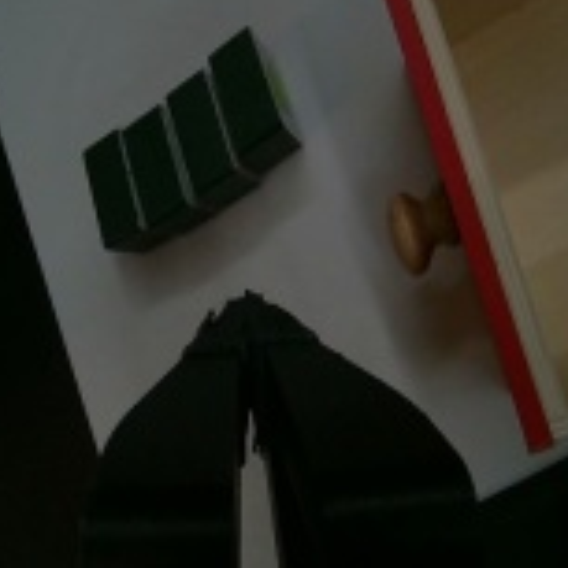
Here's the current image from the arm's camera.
real distance point (x=499, y=102) to point (x=391, y=321)	8.3 cm
range to point (x=161, y=324)	29.8 cm
point (x=391, y=321) depth	26.8 cm
closer one (point (x=447, y=373), point (x=239, y=324))	point (x=239, y=324)
point (x=265, y=154) depth from viewpoint	26.4 cm
